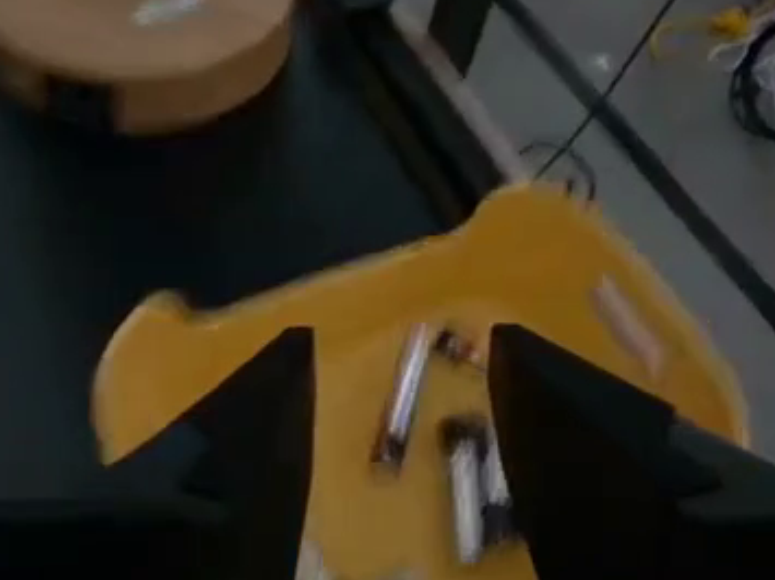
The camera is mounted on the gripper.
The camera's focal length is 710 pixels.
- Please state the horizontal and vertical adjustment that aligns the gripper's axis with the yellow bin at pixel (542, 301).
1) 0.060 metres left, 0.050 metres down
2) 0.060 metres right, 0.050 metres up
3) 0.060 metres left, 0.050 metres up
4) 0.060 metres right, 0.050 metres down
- 4
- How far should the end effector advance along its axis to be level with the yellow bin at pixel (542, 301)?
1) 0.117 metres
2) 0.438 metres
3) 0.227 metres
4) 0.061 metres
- 1
